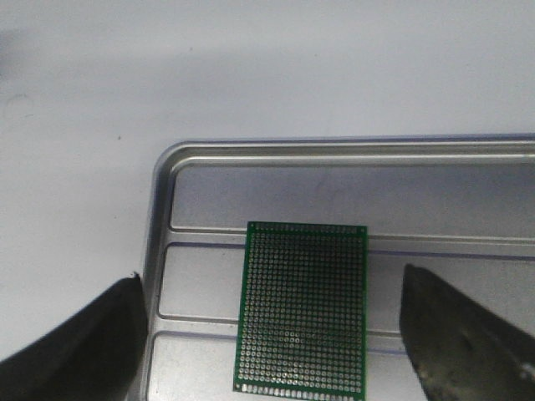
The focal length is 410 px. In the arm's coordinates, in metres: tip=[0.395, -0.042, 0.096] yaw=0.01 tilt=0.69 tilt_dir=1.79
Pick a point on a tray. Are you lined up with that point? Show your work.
Tray: pixel (446, 206)
Where the gripper would land, going straight down: (305, 311)
Offset right in the image: about 0.070 m
Offset up in the image: about 0.047 m
Image right, in the arm's axes = (cos(yaw), sin(yaw)) = (cos(0.01), sin(0.01)) = (1.000, 0.010)
Image up, in the arm's axes = (-sin(yaw), cos(yaw)) = (-0.010, 1.000)
Move = offset right * image right + offset up * image up = 0.070 * (1.000, 0.010) + 0.047 * (-0.010, 1.000) = (0.070, 0.048) m
New position = tip + move = (0.395, -0.042) + (0.070, 0.048) = (0.465, 0.006) m
Distance to move = sqrt(0.070^2 + 0.048^2) = 0.085 m
Lined up (within 0.02 m)? 0.085 >= 0.02, so no
